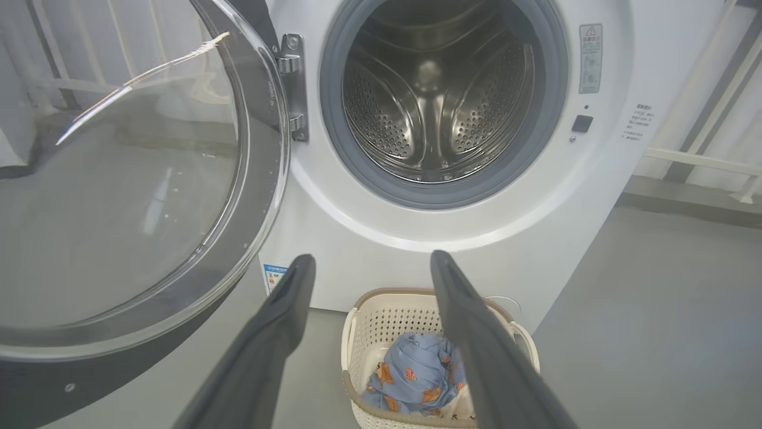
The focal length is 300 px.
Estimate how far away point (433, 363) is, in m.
0.468
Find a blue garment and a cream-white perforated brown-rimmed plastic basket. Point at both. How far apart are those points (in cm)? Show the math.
Blue garment: pixel (417, 382), depth ~ 46.0 cm
Cream-white perforated brown-rimmed plastic basket: pixel (393, 311), depth ~ 55.3 cm
Offset across the image ~ 8.5 cm
Depth offset = 55.3 - 46.0 = 9.3 cm
Distance = sqrt(offset across the image**2 + depth offset**2) = sqrt(8.5**2 + 9.3**2) = 12.6 cm
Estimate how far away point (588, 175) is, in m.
0.404
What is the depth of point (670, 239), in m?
0.992
